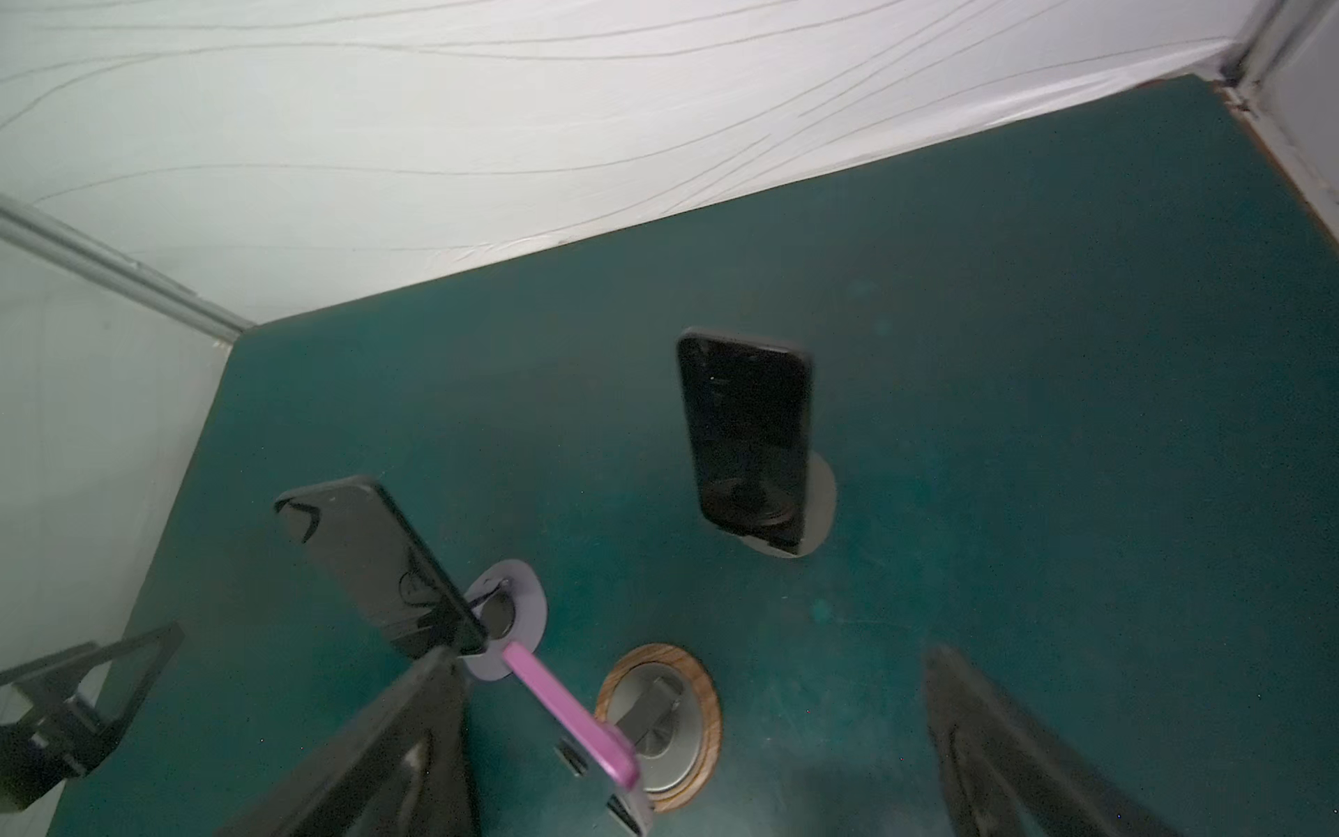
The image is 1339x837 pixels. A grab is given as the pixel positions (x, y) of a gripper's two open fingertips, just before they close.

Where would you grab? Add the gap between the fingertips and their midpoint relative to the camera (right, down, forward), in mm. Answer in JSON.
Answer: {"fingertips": [[674, 374], [829, 399]], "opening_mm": 85, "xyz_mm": [31, -10, 250]}

